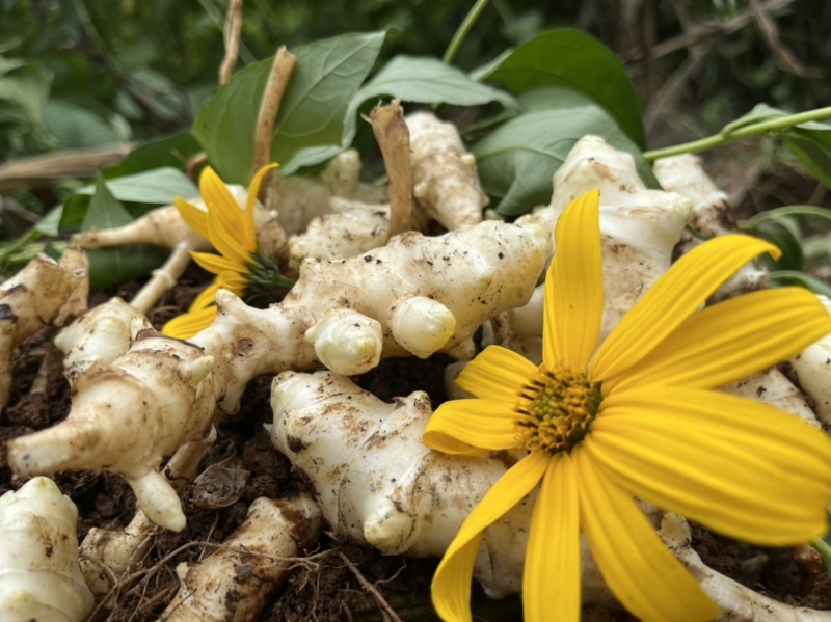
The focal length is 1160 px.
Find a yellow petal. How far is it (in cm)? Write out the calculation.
Position in the image: (672, 300)
Edge pixels: (589, 375), (753, 238)
Apparent span = √((753 − 589)² + (375 − 238)²) = 214 px
Physical span ≈ 3.9 cm
Distance from the camera = focal length × physical span ÷ apparent span = 1160 × 3.9 ÷ 214 = 21.1 cm
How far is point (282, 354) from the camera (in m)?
0.246
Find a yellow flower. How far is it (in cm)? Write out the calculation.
Position in the image: (229, 245)
Edge pixels: (206, 326), (264, 166)
Apparent span = √((264 − 206)² + (326 − 166)²) = 170 px
Physical span ≈ 4.0 cm
Distance from the camera = focal length × physical span ÷ apparent span = 1160 × 4.0 ÷ 170 = 27.3 cm
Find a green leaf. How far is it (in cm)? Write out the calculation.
Position in the image: (297, 107)
Edge pixels: (208, 157), (382, 43)
Apparent span = √((382 − 208)² + (157 − 43)²) = 208 px
Physical span ≈ 5.5 cm
Distance from the camera = focal length × physical span ÷ apparent span = 1160 × 5.5 ÷ 208 = 30.7 cm
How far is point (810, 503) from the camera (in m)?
0.187
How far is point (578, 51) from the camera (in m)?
0.343
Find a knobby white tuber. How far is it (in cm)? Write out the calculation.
Position in the image: (275, 343)
Edge pixels: (14, 467), (545, 235)
Apparent span = √((545 − 14)² + (467 − 235)²) = 579 px
Physical span ≈ 11.9 cm
Distance from the camera = focal length × physical span ÷ apparent span = 1160 × 11.9 ÷ 579 = 23.8 cm
